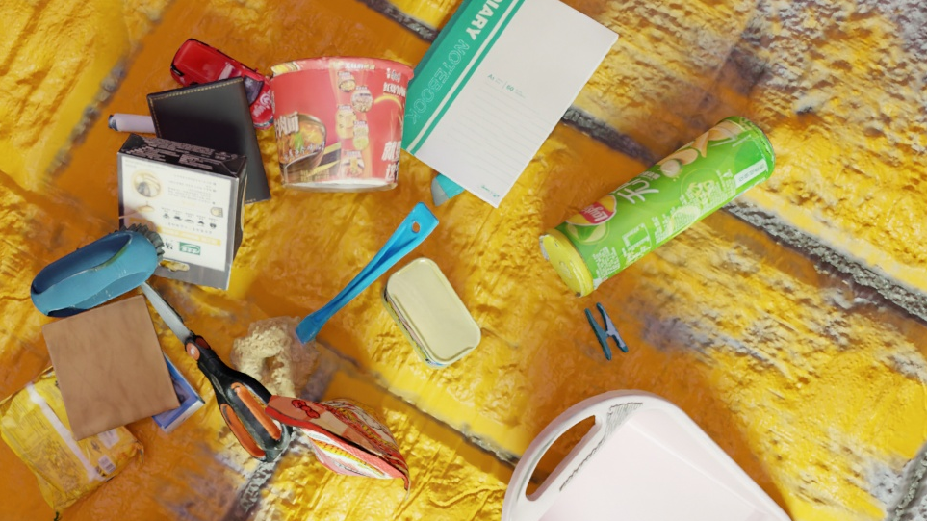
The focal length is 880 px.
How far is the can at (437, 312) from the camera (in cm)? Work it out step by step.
Opposite edges: (399, 268), (462, 358)
True span ~ 10.2 cm
Apparent span = sqrt((462 - 399)**2 + (358 - 268)**2) = 110 px
Depth = focal length * true span / apparent span = 880 * 10.2 / 110 = 81.6 cm
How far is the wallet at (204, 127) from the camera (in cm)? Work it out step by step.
Opposite edges: (217, 81), (246, 203)
True span ~ 12.2 cm
Apparent span = sqrt((246 - 217)**2 + (203 - 81)**2) = 125 px
Depth = focal length * true span / apparent span = 880 * 12.2 / 125 = 85.9 cm
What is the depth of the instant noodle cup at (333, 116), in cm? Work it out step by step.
Opposite edges: (273, 124), (403, 124)
True span ~ 12.0 cm
Apparent span = 403 - 273 = 130 px
Depth = focal length * true span / apparent span = 880 * 12.0 / 130 = 81.2 cm
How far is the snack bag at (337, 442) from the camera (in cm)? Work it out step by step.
Opposite edges: (274, 395), (407, 490)
True span ~ 13.9 cm
Apparent span = sqrt((407 - 274)**2 + (490 - 395)**2) = 163 px
Depth = focal length * true span / apparent span = 880 * 13.9 / 163 = 75.0 cm
